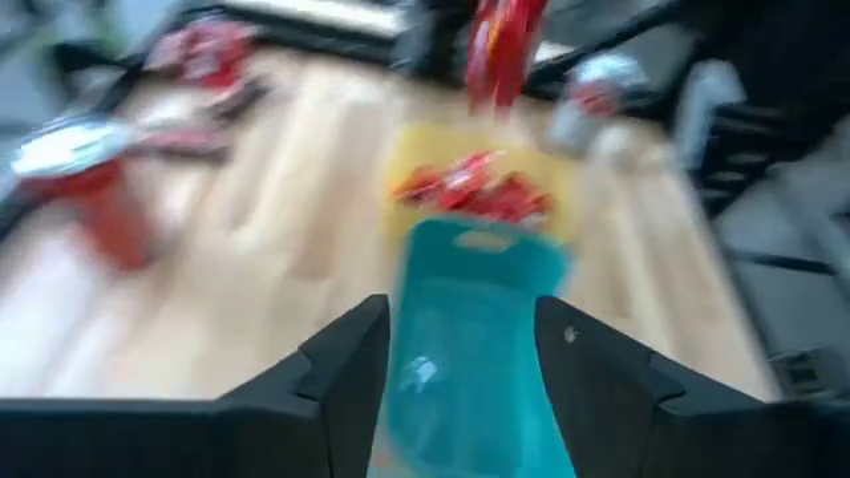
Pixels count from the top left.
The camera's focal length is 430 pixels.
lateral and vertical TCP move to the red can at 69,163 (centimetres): left 25.2 / up 0.7
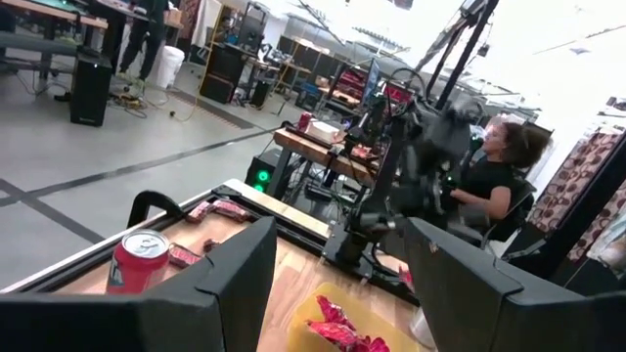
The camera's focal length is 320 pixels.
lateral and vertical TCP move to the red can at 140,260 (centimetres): left 22.1 / down 16.7
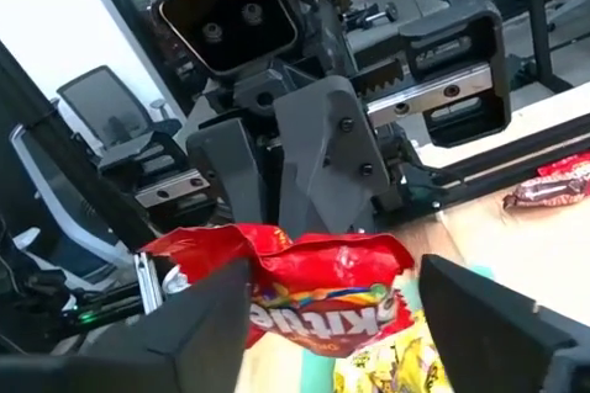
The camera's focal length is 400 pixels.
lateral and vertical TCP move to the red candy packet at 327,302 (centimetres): left 0.4 / down 0.5
